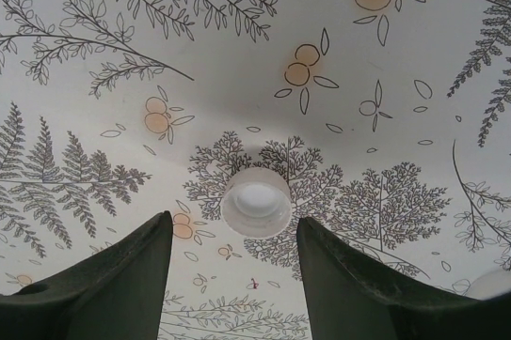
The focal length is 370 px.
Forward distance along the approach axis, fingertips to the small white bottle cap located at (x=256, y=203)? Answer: Roughly 0.015 m
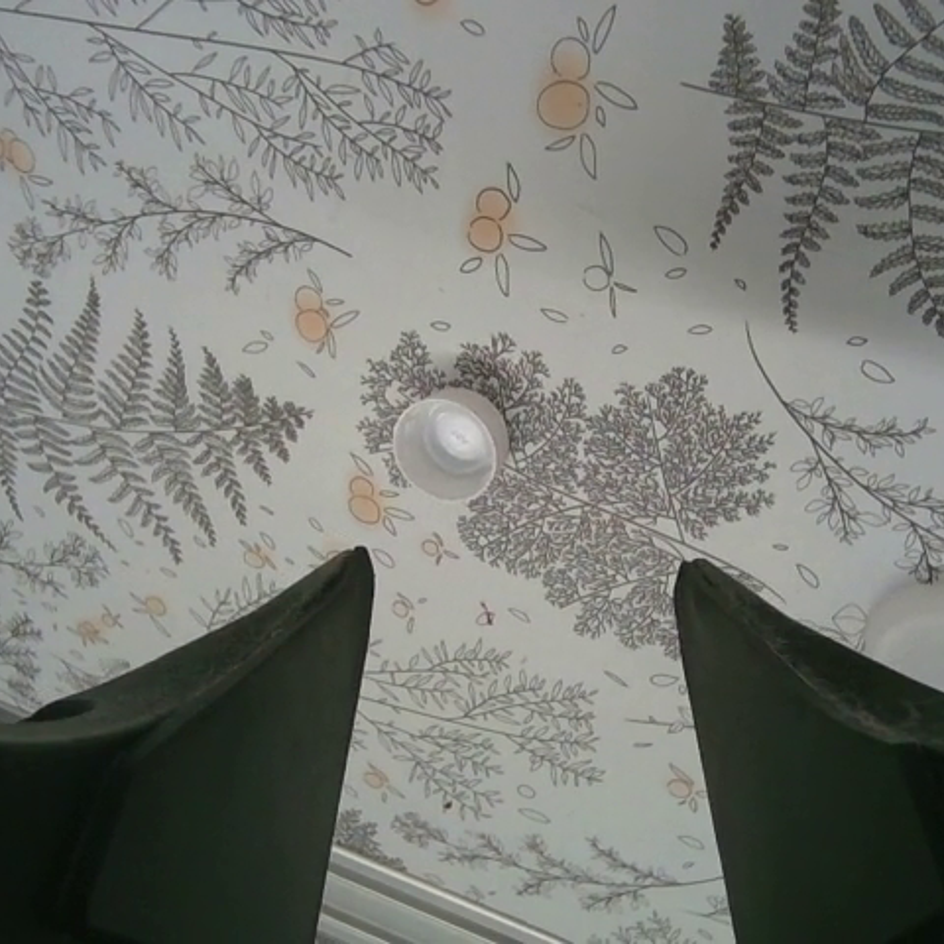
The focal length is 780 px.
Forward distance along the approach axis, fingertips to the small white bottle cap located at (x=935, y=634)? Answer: Roughly 0.019 m
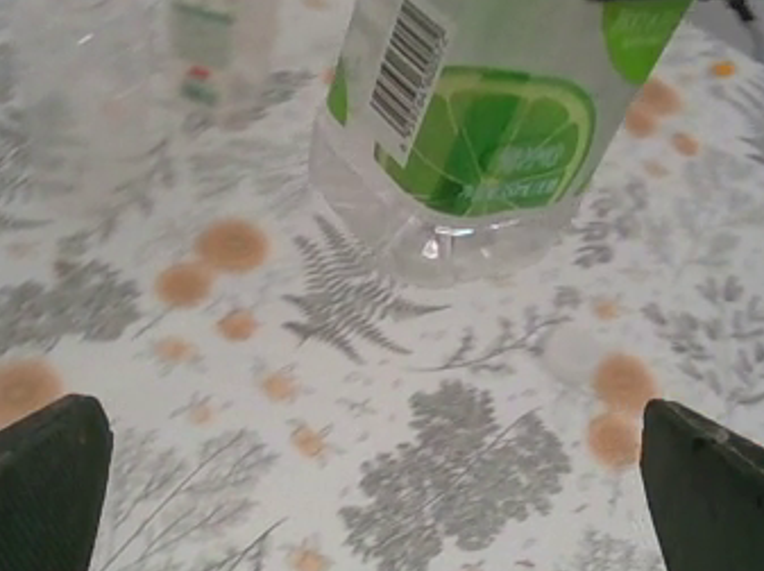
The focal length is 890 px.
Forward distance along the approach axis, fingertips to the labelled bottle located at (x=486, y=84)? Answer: Roughly 0.060 m
